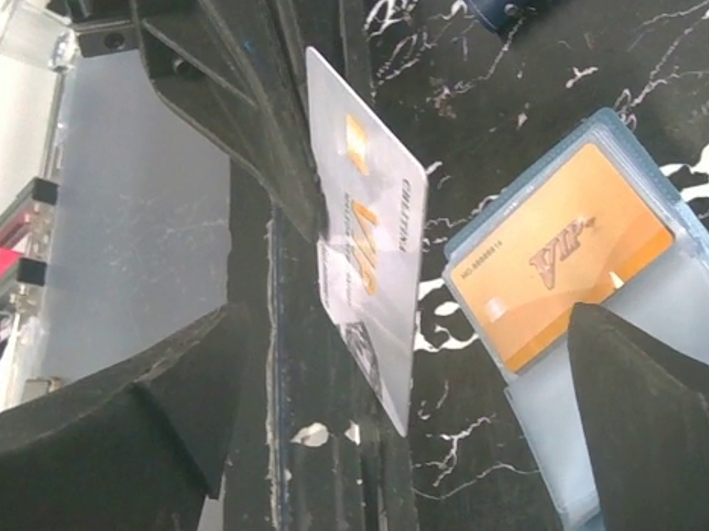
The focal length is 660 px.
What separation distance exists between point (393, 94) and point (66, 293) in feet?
1.591

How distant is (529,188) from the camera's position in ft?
0.892

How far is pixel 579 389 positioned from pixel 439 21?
0.968 ft

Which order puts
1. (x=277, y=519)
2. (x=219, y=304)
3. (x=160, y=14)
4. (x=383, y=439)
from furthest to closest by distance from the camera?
(x=219, y=304), (x=277, y=519), (x=383, y=439), (x=160, y=14)

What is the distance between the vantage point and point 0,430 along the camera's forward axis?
0.276 feet

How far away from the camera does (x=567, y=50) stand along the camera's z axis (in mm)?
302

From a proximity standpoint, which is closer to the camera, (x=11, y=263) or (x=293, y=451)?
(x=293, y=451)

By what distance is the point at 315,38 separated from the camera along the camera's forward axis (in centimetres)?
16.5

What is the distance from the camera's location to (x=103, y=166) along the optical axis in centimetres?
74.2

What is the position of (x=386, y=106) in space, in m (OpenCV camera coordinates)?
(0.020, -0.096, 0.396)

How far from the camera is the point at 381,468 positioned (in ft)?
1.092

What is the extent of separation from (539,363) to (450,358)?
63mm

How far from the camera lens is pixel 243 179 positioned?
49.9 cm

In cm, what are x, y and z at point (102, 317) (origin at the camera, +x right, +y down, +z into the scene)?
(-23.1, 4.8, 63.4)

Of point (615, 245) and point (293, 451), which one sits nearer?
point (615, 245)

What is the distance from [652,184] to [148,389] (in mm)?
211

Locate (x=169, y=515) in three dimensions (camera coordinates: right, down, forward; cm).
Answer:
(-2.7, 3.7, 10.3)

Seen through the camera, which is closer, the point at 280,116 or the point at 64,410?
the point at 64,410

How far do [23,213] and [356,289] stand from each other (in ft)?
2.642

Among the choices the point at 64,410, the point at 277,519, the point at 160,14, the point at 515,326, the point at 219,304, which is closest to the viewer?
the point at 64,410

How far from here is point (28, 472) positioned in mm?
68

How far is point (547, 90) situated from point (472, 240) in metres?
0.085

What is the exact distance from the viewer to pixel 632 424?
10.3 cm
